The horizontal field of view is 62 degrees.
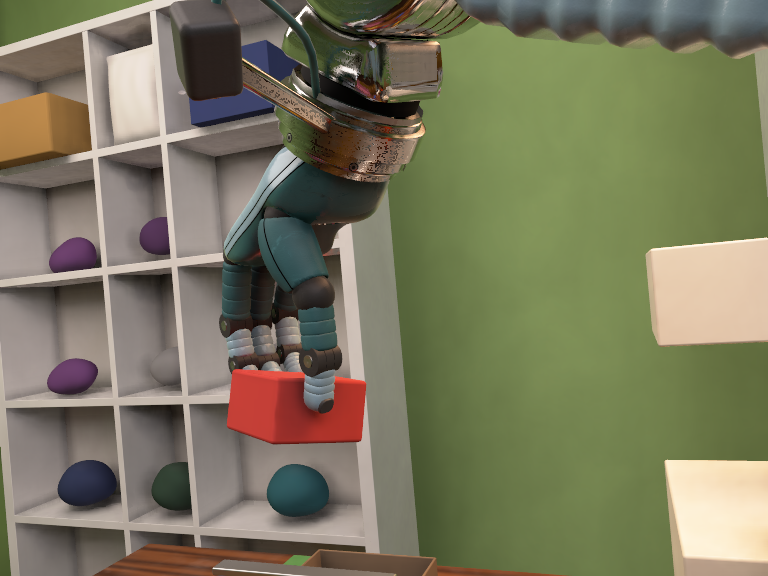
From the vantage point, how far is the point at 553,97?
80.13 inches

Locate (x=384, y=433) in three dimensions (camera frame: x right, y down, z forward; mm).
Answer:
(1, 397, 1737)

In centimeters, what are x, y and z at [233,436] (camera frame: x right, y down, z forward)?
(-48.0, 47.4, 203.0)

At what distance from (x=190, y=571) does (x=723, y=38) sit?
898 mm

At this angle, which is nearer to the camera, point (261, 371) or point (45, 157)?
point (261, 371)

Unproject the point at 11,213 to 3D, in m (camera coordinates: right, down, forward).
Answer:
(-1.281, -0.256, 2.188)

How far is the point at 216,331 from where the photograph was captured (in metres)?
1.993

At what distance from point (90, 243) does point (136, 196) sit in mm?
239

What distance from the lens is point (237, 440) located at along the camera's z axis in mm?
2048

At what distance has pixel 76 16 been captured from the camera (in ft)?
8.969

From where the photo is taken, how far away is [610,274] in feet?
6.520

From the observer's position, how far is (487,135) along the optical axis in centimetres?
211.4

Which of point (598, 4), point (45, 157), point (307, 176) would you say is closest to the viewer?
point (598, 4)

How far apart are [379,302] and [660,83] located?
1.083m

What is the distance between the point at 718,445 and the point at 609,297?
534 mm

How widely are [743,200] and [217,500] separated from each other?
179.4 centimetres

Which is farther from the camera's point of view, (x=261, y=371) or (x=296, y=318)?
(x=296, y=318)

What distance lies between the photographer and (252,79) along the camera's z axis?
8.24 inches

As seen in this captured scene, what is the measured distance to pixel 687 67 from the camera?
1895mm

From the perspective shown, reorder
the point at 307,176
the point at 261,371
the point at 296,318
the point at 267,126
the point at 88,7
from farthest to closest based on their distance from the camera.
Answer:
1. the point at 88,7
2. the point at 267,126
3. the point at 296,318
4. the point at 261,371
5. the point at 307,176

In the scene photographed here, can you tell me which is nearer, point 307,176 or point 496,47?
point 307,176

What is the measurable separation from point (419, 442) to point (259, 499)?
573 millimetres

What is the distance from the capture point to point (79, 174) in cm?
214.9
